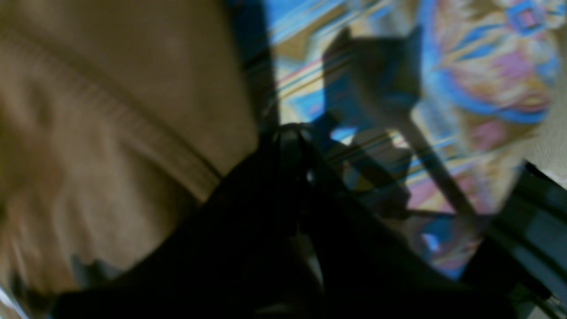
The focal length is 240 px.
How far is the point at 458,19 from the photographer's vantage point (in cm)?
10.0

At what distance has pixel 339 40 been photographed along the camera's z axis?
10.5 centimetres

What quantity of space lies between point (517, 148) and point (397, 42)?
76mm

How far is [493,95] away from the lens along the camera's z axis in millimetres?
106

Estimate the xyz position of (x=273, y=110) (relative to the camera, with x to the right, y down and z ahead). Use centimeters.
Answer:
(-0.6, -2.4, 11.4)

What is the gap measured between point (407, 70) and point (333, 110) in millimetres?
37

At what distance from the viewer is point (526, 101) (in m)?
0.106

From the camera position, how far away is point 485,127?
110mm

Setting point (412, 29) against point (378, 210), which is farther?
point (378, 210)

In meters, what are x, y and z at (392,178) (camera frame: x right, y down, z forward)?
(0.052, 0.008, 0.120)

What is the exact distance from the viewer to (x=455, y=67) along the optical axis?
105 mm

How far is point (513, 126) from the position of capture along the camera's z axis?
4.29 inches

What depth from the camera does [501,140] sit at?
4.37 inches

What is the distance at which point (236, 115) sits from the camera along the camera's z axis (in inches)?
4.44

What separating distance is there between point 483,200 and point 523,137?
34mm

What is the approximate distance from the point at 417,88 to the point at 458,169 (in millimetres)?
45

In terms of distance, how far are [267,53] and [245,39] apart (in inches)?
0.45

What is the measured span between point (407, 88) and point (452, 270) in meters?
0.100

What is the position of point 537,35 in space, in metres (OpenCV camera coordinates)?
(0.105, -0.053, 0.099)
